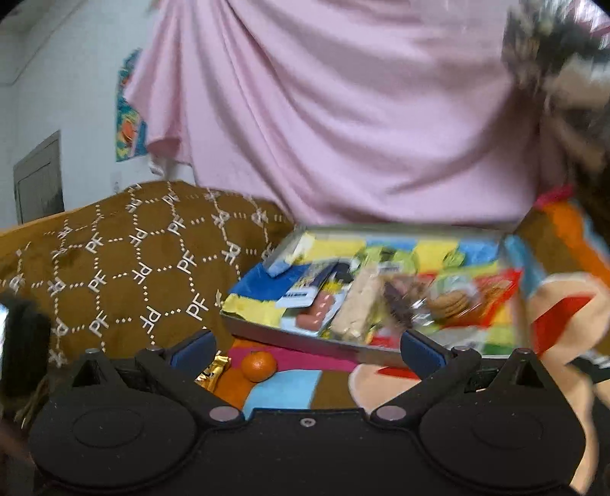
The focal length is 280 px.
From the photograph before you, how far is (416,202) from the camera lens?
18.72 inches

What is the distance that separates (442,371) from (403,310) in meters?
0.215

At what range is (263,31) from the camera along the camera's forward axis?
0.460 meters

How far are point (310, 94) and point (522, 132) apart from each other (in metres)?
0.436

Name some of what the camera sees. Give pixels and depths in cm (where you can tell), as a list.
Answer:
- gold packet (214,372)
- tray (289,338): 30.2 cm
- pink sheet (343,114): 49.1 cm

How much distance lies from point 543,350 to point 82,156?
4.432ft

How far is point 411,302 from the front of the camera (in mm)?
295

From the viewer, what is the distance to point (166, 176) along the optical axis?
675 millimetres

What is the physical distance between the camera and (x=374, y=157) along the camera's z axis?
485mm

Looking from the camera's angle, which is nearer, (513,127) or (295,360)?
(295,360)

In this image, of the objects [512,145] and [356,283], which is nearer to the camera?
[356,283]

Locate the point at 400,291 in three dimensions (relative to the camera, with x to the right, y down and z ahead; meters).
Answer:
(0.103, 0.032, 0.309)

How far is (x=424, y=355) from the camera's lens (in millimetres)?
102

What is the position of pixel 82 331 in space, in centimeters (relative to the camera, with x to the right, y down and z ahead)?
(-30.9, 9.3, 28.9)

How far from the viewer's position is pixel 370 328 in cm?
28.9

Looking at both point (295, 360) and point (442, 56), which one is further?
point (442, 56)

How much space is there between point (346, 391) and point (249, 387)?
0.331 ft

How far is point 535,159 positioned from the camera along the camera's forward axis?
0.404 metres
